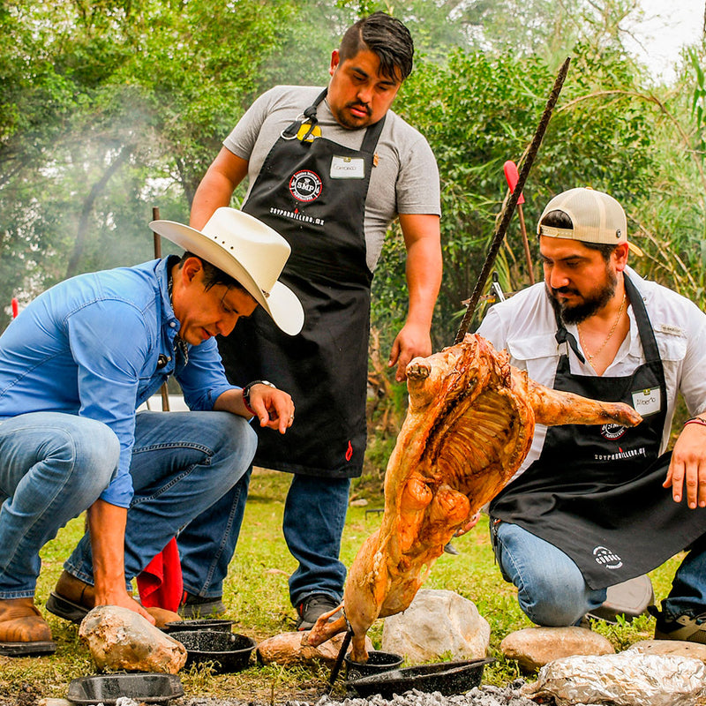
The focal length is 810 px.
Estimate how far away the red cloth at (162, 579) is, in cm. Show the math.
Endpoints: (169, 542), (177, 610)
True span ≈ 28.9 cm
Span in pixels = √((177 - 169)² + (610 - 542)²) = 68 px
Distance from the camera = focal length × true span / span in pixels = 810 × 28.9 / 68 = 344.2 cm
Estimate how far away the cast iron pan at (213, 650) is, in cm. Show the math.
Endpoints: (172, 637), (254, 640)
True span ≈ 28.7 cm
Span in pixels = √((254 - 172)² + (640 - 637)²) = 82 px
Distance from the camera = focal length × true span / span in pixels = 810 × 28.7 / 82 = 283.5 cm
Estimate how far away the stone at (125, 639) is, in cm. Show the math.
Endpoints: (80, 637), (181, 643)
True span ≈ 30.8 cm
Span in pixels = √((181 - 80)² + (643 - 637)²) = 101 px
Distance from the camera = focal length × true span / span in pixels = 810 × 30.8 / 101 = 247.0 cm
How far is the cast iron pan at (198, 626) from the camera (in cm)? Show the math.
Endpoints: (164, 626), (232, 625)
True span ≈ 24.7 cm
Span in pixels = √((232 - 164)² + (626 - 625)²) = 68 px
Distance from the camera = focal length × true span / span in pixels = 810 × 24.7 / 68 = 294.2 cm
